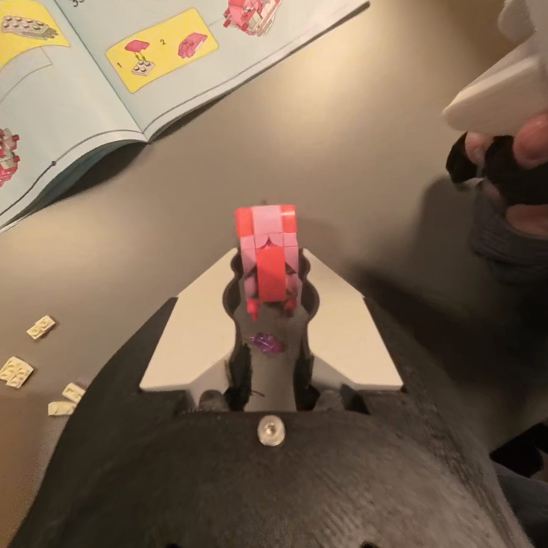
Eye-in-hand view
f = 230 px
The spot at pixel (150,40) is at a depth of 161 mm.
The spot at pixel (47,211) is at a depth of 165 mm.
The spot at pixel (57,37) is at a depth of 147 mm.
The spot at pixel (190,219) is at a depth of 171 mm.
